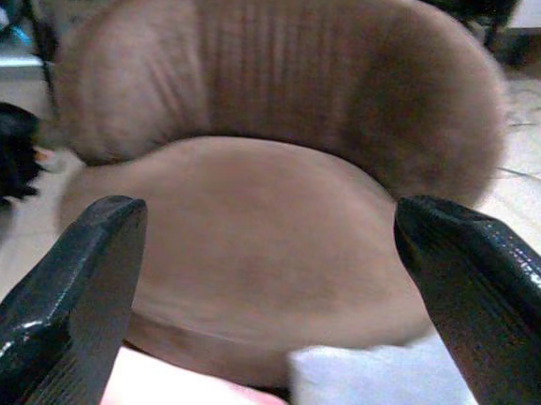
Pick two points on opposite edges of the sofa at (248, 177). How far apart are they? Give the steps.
Physical size ≈ 76.1 cm
Endpoints: (74, 177), (490, 177)
Apparent size = 490 - 74 = 416 px
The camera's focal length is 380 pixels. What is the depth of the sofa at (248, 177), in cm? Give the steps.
Depth = focal length × physical size / apparent size = 380 × 76.1 / 416 = 69.5 cm
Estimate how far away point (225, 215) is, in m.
0.63
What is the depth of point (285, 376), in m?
0.56
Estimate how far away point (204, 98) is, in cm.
86.7
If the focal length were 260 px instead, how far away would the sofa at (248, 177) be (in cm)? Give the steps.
Depth = focal length × physical size / apparent size = 260 × 76.1 / 416 = 47.6 cm
